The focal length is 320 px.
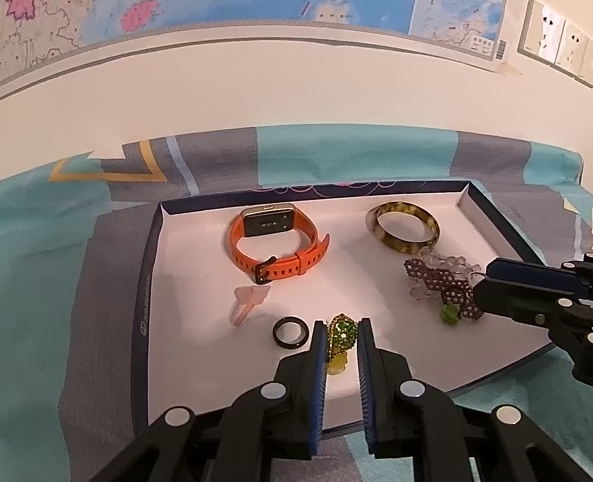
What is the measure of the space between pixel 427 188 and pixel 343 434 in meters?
0.232

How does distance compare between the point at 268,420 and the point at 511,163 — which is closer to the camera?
the point at 268,420

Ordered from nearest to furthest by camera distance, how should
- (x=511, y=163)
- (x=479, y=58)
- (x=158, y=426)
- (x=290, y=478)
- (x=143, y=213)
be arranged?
(x=158, y=426) → (x=290, y=478) → (x=143, y=213) → (x=479, y=58) → (x=511, y=163)

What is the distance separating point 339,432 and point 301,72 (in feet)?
1.004

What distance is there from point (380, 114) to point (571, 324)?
1.004 ft

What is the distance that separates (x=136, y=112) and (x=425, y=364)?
33.6 centimetres

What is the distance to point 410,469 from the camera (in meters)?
0.127

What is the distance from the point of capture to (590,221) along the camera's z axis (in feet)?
1.003

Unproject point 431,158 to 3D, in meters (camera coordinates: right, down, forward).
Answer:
(0.168, -0.107, 0.361)

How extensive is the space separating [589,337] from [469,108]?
1.199 ft

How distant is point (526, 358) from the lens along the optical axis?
14.5 centimetres

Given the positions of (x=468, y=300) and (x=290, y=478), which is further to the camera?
(x=468, y=300)

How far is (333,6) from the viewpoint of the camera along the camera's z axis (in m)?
0.243

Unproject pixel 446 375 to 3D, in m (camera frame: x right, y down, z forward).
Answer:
(0.092, 0.085, 0.167)

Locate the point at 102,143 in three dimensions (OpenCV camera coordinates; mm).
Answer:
(-212, -103, 280)

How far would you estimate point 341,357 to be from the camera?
6.63 inches

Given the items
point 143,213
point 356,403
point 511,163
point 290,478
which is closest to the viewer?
point 290,478

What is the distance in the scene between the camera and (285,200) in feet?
0.854

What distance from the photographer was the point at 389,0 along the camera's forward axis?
9.58 inches

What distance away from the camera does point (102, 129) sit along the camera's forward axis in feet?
0.889

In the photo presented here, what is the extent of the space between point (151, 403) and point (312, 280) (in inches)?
5.33

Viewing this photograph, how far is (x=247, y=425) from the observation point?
0.067 m

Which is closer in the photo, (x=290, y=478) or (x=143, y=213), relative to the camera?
(x=290, y=478)
